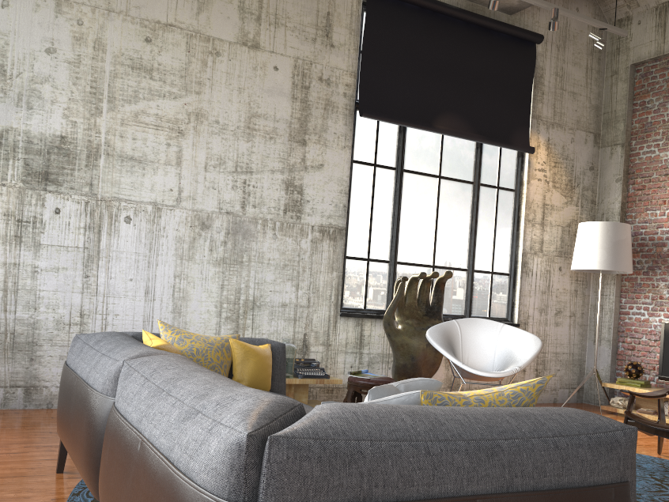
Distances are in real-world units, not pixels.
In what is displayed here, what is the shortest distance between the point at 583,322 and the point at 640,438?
262 cm

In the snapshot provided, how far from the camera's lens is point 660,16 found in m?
8.79

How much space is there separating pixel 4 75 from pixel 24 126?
435mm

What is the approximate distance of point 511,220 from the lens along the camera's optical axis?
28.6 feet

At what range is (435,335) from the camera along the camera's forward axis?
6.43 metres

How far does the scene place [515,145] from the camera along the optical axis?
27.6 feet

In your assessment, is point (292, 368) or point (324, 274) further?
point (324, 274)

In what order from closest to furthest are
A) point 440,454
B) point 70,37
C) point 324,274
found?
1. point 440,454
2. point 70,37
3. point 324,274

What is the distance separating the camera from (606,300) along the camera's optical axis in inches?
354

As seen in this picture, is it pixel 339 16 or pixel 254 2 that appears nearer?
pixel 254 2

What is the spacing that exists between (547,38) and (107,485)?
8.13 metres

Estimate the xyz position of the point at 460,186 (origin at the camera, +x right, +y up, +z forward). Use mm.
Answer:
(1480, 749, 8320)

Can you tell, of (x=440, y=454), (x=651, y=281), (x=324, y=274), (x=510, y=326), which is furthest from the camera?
(x=651, y=281)

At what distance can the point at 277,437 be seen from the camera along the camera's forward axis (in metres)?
1.53

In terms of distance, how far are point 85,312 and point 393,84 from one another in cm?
403

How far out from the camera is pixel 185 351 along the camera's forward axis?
150 inches

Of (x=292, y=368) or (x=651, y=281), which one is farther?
(x=651, y=281)

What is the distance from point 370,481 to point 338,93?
20.3 feet

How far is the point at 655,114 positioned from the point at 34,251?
7319 mm

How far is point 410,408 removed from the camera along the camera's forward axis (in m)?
1.87

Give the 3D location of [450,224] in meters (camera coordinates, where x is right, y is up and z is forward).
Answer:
(1.35, 0.30, 8.23)

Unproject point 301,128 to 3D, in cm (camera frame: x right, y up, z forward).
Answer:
(-33, 124, 717)

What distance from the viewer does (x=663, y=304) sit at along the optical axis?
27.6ft
